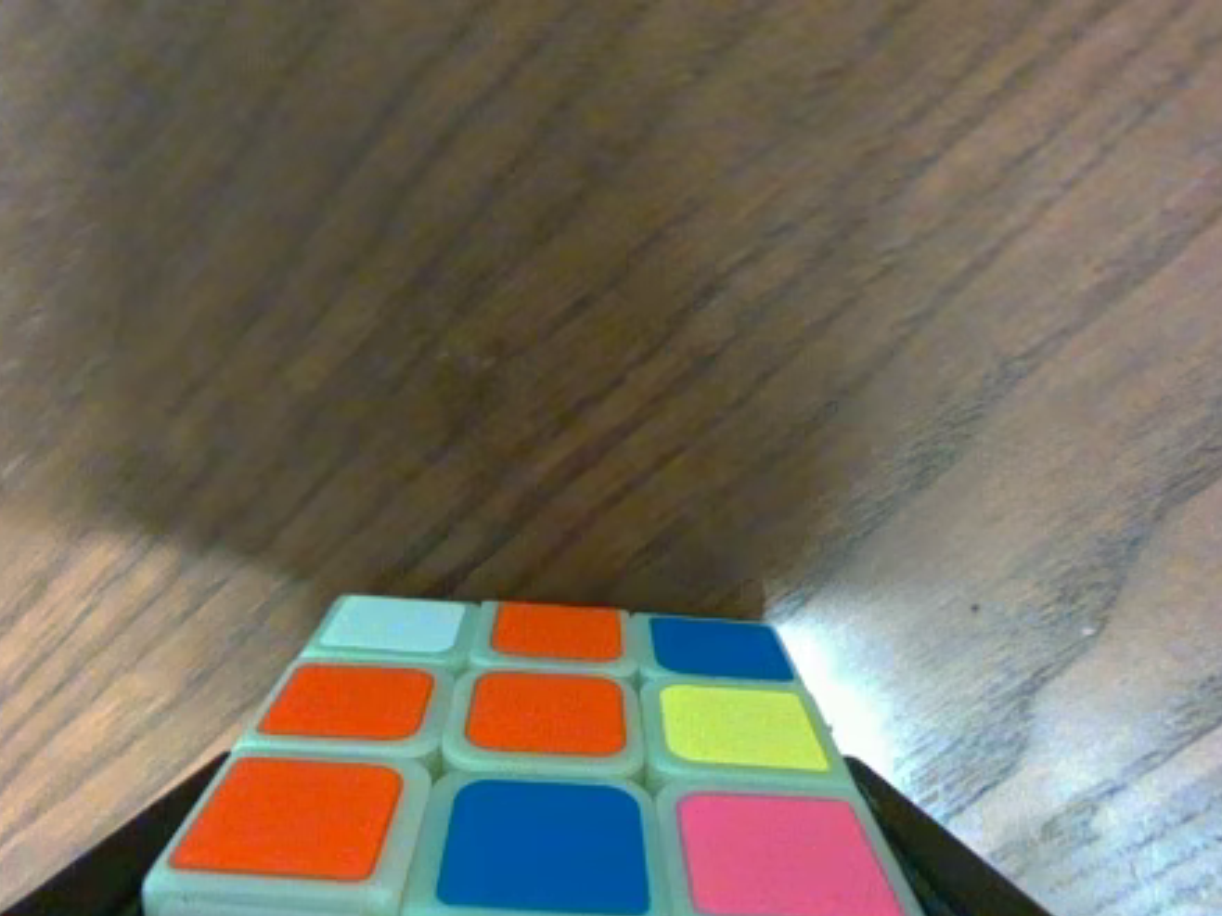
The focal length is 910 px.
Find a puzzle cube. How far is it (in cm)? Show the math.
Location: (533, 914)
Edges: (410, 888), (663, 888)
Span in pixels = 663 - 410 = 253 px
True span ≈ 1.8 cm
Distance from the camera = focal length · true span / span in pixels = 910 · 1.8 / 253 = 6.5 cm
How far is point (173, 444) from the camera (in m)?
0.118
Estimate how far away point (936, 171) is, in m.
0.100
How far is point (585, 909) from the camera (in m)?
0.063
